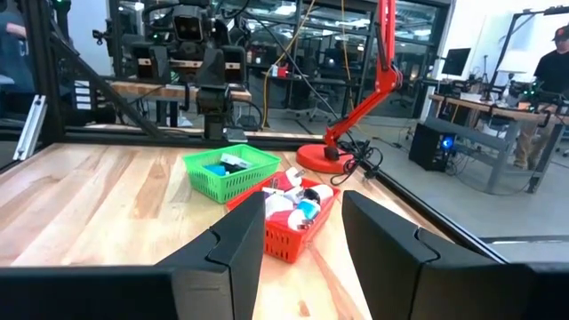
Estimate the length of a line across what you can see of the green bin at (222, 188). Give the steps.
True size ≈ 16.5 cm
Edge pixels: (190, 182), (279, 163)
Size in pixels = √((279 - 190)² + (182 - 163)²) = 91 px
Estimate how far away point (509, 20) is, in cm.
374.1
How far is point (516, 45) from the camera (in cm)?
367.4
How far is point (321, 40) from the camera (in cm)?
438.8
